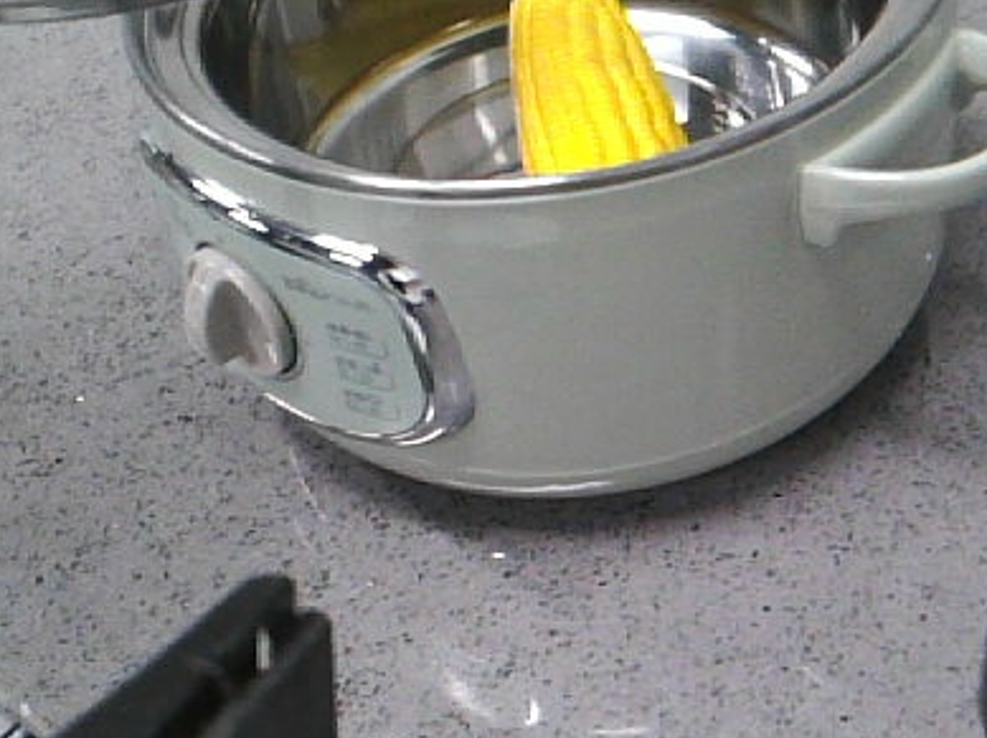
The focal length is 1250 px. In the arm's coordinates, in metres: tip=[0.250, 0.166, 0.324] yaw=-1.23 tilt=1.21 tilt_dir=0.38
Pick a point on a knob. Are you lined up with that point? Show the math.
Knob: pixel (237, 328)
Where the gripper would land if lowered straight down: below the picture
Error right in the picture ≈ -0.118 m
Error up in the picture ≈ 0.181 m
Picture right, in the arm's axes = (cos(yaw), sin(yaw)) = (cos(-1.23), sin(-1.23)) = (0.334, -0.942)
Picture up, in the arm's axes = (-sin(yaw), cos(yaw)) = (0.942, 0.334)
Move = error right × picture right + error up × picture up = -0.118 × (0.334, -0.942) + 0.181 × (0.942, 0.334) = (0.131, 0.172) m
Goal = tip + move = (0.250, 0.166) + (0.131, 0.172) = (0.381, 0.338) m
Length of the move = √(0.131² + 0.172²) = 0.216 m
Lined up (within 0.02 m)? 0.216 ≥ 0.02, so no
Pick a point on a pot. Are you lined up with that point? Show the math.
Pot: pixel (501, 330)
Where the gripper would land if lowered straight down: below the picture
Error right in the picture ≈ -0.046 m
Error up in the picture ≈ 0.164 m
Picture right, in the arm's axes = (cos(yaw), sin(yaw)) = (cos(-1.23), sin(-1.23)) = (0.334, -0.942)
Picture up, in the arm's axes = (-sin(yaw), cos(yaw)) = (0.942, 0.334)
Move = error right × picture right + error up × picture up = -0.046 × (0.334, -0.942) + 0.164 × (0.942, 0.334) = (0.139, 0.098) m
Goal = tip + move = (0.250, 0.166) + (0.139, 0.098) = (0.389, 0.264) m
Length of the move = √(0.139² + 0.098²) = 0.170 m
Lined up (within 0.02 m)? 0.170 ≥ 0.02, so no
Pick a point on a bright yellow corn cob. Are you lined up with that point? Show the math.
Bright yellow corn cob: pixel (592, 100)
Where the gripper would land if lowered straight down: below the picture
Error right in the picture ≈ -0.023 m
Error up in the picture ≈ 0.255 m
Picture right, in the arm's axes = (cos(yaw), sin(yaw)) = (cos(-1.23), sin(-1.23)) = (0.334, -0.942)
Picture up, in the arm's axes = (-sin(yaw), cos(yaw)) = (0.942, 0.334)
Move = error right × picture right + error up × picture up = -0.023 × (0.334, -0.942) + 0.255 × (0.942, 0.334) = (0.233, 0.107) m
Goal = tip + move = (0.250, 0.166) + (0.233, 0.107) = (0.483, 0.273) m
Length of the move = √(0.233² + 0.107²) = 0.256 m
Lined up (within 0.02 m)? 0.256 ≥ 0.02, so no
